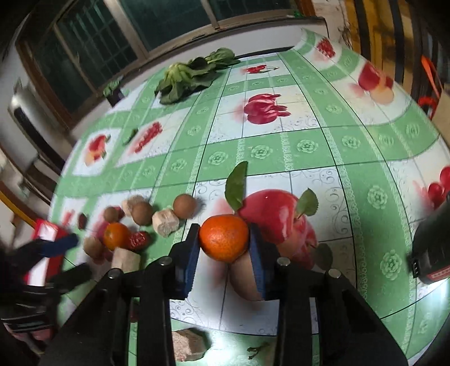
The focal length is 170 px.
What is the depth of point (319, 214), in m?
0.117
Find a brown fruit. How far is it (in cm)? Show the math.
Location: (185, 203)
Opposite edges: (180, 218), (187, 194)
Size in the image = √((187 − 180)² + (218 − 194)²) = 25 px
True size ≈ 2.2 cm
Distance = focal length × true size ÷ size in the image = 170 × 2.2 ÷ 25 = 15.0 cm
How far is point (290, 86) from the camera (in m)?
0.241
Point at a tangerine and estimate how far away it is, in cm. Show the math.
Location: (224, 234)
Opposite edges: (198, 235), (248, 240)
Size in the image = √((248 − 198)² + (240 − 235)²) = 50 px
True size ≈ 3.2 cm
Distance = focal length × true size ÷ size in the image = 170 × 3.2 ÷ 50 = 10.9 cm
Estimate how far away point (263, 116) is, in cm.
21.1
